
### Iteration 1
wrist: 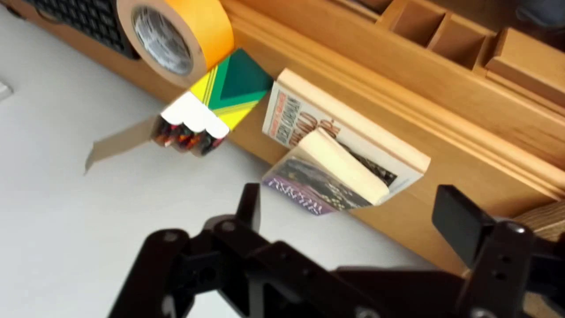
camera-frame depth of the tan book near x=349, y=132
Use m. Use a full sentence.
Along the camera's viewing axis, the tan book near x=349, y=132 is 0.330 m out.

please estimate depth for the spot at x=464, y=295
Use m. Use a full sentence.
The depth at the spot at x=464, y=295 is 0.076 m.


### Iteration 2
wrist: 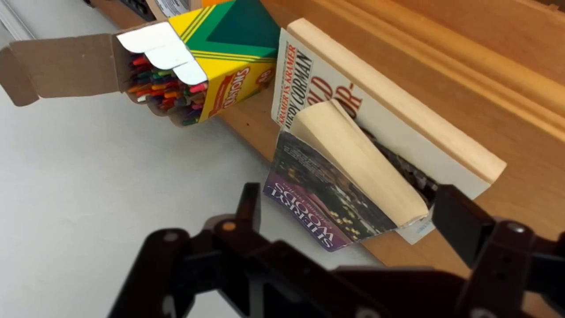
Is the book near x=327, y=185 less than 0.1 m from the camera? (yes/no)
no

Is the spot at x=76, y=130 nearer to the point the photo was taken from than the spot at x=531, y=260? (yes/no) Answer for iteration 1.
no


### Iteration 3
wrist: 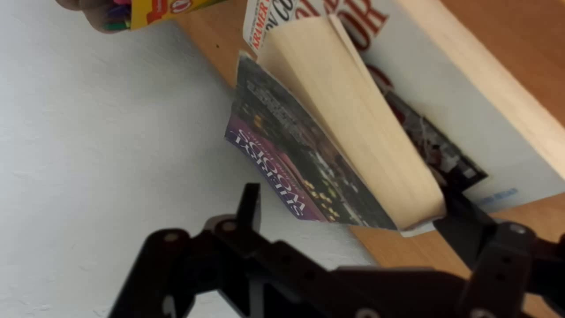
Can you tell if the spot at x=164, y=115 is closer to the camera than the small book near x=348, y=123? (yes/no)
no


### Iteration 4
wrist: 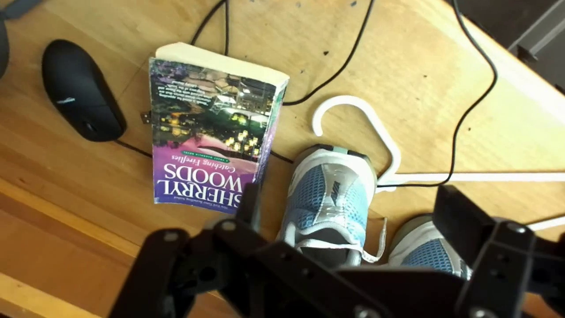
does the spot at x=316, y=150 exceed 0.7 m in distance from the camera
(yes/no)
no

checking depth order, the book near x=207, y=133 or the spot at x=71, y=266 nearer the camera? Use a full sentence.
Of the spot at x=71, y=266 and the book near x=207, y=133, the one nearer the lens is the book near x=207, y=133.

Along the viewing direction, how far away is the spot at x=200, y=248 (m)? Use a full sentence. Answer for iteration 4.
Along the camera's viewing axis, the spot at x=200, y=248 is 0.111 m out.

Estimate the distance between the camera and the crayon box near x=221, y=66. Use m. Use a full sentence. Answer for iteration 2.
The photo places the crayon box near x=221, y=66 at a depth of 0.245 m.

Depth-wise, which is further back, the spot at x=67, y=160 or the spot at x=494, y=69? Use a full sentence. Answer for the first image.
Measured from the camera, the farther of the spot at x=67, y=160 and the spot at x=494, y=69 is the spot at x=67, y=160.

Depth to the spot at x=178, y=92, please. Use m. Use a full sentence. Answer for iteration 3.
The z-distance from the camera to the spot at x=178, y=92 is 0.363 m.

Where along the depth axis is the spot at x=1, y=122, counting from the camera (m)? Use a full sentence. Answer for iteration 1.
The depth of the spot at x=1, y=122 is 0.504 m.

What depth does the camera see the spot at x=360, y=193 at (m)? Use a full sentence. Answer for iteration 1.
The distance between the lens and the spot at x=360, y=193 is 0.341 m.

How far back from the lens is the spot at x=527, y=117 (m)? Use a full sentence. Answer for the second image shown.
The depth of the spot at x=527, y=117 is 0.179 m.

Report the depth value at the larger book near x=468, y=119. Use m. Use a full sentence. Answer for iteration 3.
Along the camera's viewing axis, the larger book near x=468, y=119 is 0.131 m out.

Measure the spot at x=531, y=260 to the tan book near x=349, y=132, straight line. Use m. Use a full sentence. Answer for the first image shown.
distance from the spot at x=531, y=260 to the tan book near x=349, y=132 is roughly 0.245 m

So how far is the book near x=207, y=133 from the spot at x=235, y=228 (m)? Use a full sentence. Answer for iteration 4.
From the book near x=207, y=133 to the spot at x=235, y=228 it is 0.187 m.

